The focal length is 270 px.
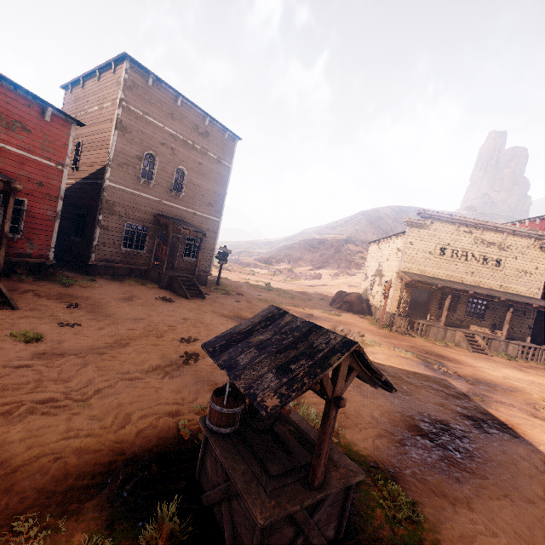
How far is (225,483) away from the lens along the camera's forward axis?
2969 millimetres

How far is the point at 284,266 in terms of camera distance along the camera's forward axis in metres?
56.2

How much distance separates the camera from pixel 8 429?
3627 mm

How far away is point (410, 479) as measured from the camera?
173 inches

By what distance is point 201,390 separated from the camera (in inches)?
219

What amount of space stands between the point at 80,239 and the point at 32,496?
14436 mm

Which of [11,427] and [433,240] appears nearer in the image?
[11,427]

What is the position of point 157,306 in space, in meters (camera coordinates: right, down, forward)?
(-4.91, 1.47, 11.59)

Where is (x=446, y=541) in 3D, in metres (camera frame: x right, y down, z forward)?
(2.18, 3.36, 3.41)

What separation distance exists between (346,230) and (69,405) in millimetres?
69283

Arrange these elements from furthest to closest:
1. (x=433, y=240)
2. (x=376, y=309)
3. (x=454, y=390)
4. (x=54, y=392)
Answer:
(x=376, y=309), (x=433, y=240), (x=454, y=390), (x=54, y=392)

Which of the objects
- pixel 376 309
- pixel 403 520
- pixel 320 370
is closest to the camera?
pixel 320 370

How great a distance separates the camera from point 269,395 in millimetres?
2289

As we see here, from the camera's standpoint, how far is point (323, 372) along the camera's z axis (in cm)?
240

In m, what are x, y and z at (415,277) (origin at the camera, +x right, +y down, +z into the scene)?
(9.84, 0.32, 18.80)

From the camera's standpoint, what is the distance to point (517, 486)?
477 cm

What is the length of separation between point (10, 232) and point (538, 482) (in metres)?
16.9

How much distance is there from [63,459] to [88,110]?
60.3 feet

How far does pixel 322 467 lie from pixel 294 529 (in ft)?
2.05

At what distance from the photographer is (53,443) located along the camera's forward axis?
355 centimetres

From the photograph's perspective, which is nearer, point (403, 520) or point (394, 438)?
point (403, 520)

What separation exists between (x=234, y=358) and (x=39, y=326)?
6940mm

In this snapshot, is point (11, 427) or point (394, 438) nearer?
point (11, 427)
